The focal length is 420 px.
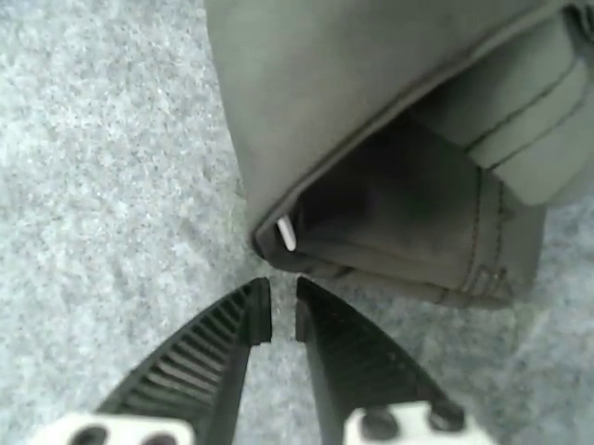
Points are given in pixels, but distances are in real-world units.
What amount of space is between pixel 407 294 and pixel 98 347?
97mm

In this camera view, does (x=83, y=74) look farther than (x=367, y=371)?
Yes

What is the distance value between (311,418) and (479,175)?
0.09 meters

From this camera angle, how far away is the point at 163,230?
0.423 ft

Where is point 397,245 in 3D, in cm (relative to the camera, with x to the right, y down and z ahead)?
(2.8, 0.6, 11.6)

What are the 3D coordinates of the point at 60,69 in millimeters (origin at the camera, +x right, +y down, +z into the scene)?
(-72, -47, 129)

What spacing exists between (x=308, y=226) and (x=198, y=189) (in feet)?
0.12

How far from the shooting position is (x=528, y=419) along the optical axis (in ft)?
0.42

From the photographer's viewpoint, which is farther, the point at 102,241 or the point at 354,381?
the point at 102,241

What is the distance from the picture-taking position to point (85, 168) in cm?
13.0

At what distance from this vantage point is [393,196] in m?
0.12

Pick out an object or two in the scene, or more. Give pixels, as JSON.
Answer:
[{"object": "dark olive shirt", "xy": [371, 121]}]

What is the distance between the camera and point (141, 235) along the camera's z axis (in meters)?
0.13

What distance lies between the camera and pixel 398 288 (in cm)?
12.1

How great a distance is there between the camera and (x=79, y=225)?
0.13 metres

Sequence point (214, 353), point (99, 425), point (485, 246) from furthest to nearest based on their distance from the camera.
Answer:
1. point (485, 246)
2. point (214, 353)
3. point (99, 425)

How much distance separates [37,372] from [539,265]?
159 millimetres

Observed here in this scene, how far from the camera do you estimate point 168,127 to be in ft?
0.42
